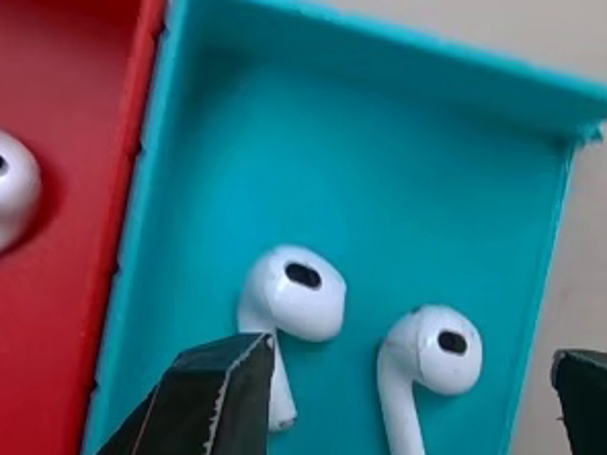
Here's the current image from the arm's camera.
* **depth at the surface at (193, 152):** 140 millimetres
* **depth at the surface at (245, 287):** 141 millimetres
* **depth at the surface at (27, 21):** 141 millimetres
